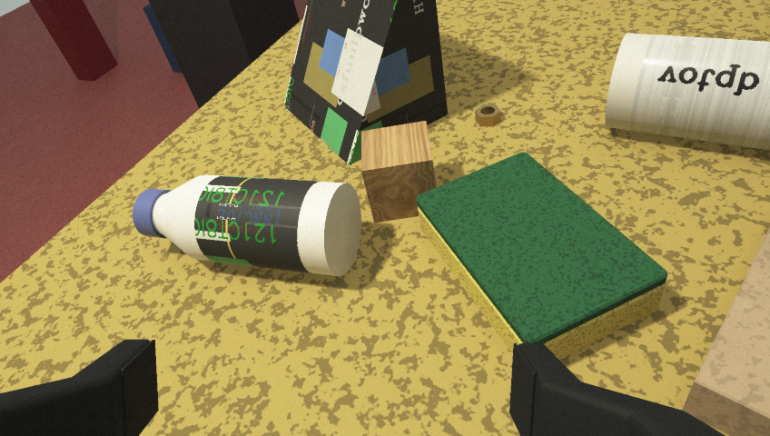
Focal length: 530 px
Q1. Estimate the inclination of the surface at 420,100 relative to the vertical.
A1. Roughly 0°

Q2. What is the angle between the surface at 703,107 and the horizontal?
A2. Roughly 79°

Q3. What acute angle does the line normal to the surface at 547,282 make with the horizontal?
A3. Roughly 90°

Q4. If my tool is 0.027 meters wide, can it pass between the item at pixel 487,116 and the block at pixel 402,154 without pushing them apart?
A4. Yes

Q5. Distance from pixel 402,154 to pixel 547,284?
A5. Roughly 0.113 meters

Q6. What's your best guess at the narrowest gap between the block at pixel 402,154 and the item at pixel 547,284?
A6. Roughly 0.006 meters

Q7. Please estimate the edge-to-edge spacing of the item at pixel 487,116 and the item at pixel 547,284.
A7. Roughly 0.068 meters

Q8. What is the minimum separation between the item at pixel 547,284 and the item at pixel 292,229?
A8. Roughly 0.034 meters

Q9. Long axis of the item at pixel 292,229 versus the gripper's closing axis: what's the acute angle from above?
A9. Roughly 17°

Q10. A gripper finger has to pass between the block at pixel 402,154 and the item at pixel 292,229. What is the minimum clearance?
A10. Roughly 0.007 meters

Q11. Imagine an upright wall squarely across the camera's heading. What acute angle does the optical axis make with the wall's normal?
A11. Roughly 42°

